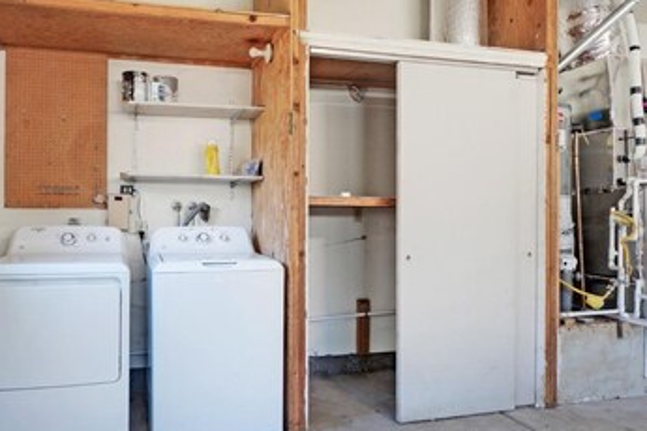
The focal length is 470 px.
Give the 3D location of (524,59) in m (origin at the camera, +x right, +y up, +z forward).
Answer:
(1.12, 0.91, 3.04)

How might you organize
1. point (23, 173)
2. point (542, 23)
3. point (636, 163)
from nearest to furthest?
point (23, 173) → point (542, 23) → point (636, 163)

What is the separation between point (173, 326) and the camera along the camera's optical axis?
2.22 metres

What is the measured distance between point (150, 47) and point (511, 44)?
7.57 feet

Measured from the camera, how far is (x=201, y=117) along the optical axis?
121 inches

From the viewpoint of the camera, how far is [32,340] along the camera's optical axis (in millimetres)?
1914

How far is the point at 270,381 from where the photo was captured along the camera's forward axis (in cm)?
243

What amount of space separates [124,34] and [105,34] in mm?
106

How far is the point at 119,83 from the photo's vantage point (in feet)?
9.45

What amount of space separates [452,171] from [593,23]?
5.60ft

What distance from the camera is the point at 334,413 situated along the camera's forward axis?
2.84 meters

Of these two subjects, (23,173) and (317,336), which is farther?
(317,336)

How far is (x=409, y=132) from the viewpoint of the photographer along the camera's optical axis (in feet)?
9.14

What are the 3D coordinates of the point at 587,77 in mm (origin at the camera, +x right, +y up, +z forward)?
(1999, 1079, 4184)

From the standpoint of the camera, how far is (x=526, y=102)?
309 centimetres

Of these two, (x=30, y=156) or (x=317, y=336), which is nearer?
(x=30, y=156)

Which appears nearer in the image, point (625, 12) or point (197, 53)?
point (197, 53)

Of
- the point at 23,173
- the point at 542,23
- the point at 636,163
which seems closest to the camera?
the point at 23,173

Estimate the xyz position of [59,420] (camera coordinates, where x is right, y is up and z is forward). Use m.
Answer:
(-1.21, -0.94, 1.97)

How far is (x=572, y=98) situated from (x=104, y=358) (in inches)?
159

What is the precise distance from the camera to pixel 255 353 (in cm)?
239

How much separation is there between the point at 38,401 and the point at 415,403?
1974 millimetres

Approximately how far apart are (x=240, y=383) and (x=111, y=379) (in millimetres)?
639
